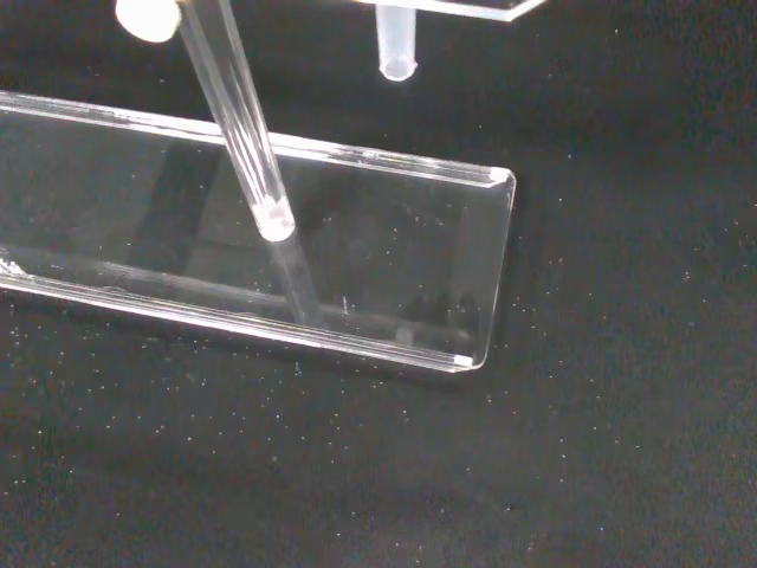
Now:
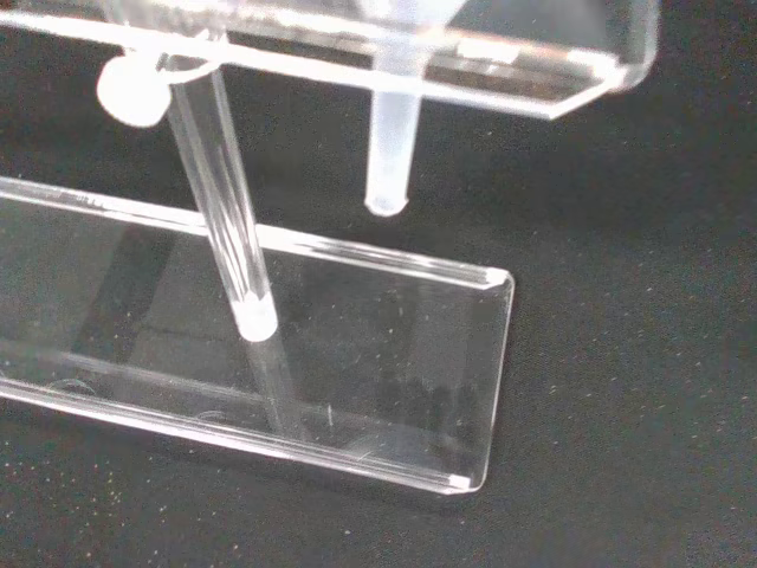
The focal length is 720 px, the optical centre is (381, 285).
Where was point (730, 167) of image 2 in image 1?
out of view
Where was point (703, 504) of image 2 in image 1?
out of view
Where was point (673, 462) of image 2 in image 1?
out of view
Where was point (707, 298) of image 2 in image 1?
out of view
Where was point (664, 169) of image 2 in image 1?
out of view
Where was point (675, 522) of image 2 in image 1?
out of view
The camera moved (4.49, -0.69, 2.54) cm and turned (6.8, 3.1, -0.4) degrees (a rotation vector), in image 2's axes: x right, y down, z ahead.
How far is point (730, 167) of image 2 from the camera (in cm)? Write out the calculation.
In image 1: out of view, so can't triangulate
Estimated depth ≈ 34.7 cm
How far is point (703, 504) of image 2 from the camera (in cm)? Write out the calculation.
In image 1: out of view, so can't triangulate
Estimated depth ≈ 26.2 cm
